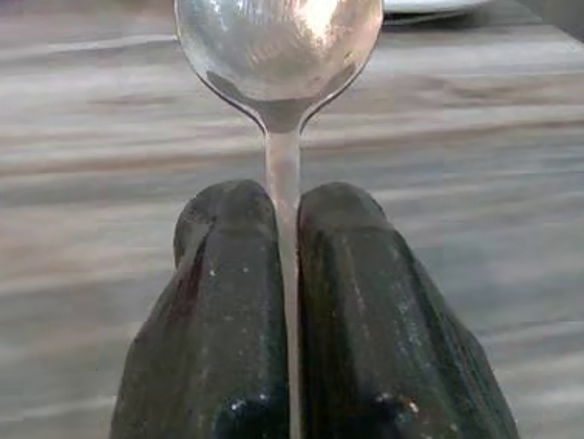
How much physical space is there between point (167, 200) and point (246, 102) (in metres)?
0.093

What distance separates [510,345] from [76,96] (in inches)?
8.70

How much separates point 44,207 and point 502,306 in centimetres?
14.4

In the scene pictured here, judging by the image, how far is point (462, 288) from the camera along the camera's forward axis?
17.1 centimetres

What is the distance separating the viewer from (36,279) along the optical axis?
17.0 centimetres

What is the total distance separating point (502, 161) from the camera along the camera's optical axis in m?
0.234

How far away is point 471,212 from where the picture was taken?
0.203 metres

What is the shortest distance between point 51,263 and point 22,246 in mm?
15

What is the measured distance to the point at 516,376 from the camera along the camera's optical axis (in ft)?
0.478

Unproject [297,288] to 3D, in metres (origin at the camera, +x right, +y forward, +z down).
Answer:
(0.001, 0.083, 0.009)

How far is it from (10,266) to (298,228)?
120 millimetres

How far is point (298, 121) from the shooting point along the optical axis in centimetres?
12.2

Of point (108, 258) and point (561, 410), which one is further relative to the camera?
point (108, 258)

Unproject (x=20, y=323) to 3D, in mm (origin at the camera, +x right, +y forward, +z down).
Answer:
(-70, 156, 27)

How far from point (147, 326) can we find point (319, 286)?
0.067 ft

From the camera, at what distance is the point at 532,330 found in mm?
158

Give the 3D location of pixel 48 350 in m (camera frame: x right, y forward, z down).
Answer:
(-0.059, 0.148, 0.032)

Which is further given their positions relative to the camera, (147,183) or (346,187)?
(147,183)

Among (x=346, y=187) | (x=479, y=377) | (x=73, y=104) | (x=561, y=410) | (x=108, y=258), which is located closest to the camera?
(x=479, y=377)

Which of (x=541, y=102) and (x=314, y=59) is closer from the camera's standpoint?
(x=314, y=59)

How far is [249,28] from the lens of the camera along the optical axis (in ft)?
0.391

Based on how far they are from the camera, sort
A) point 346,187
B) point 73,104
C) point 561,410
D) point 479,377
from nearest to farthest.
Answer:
point 479,377 → point 346,187 → point 561,410 → point 73,104

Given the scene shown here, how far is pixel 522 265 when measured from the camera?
180 millimetres
